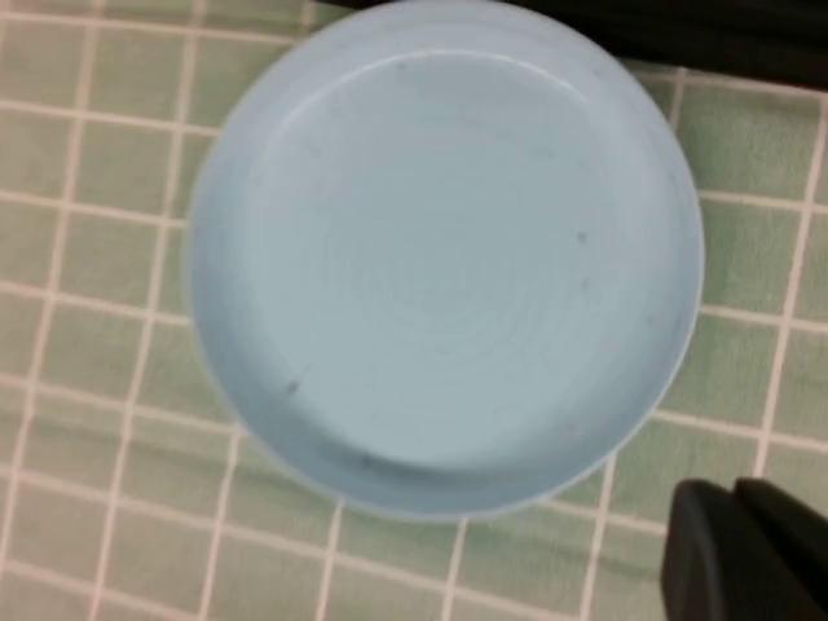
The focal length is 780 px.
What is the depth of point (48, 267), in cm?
36.7
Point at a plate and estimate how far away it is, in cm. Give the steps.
Position in the image: (446, 249)
Opposite edges: (191, 296), (698, 217)
Span in the image = √((698 - 191)² + (296 - 217)²) = 513 px
True span ≈ 21.2 cm
Distance from the camera = focal length × true span / span in the image = 780 × 21.2 / 513 = 32.2 cm
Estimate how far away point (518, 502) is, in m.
0.301
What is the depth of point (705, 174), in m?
0.303
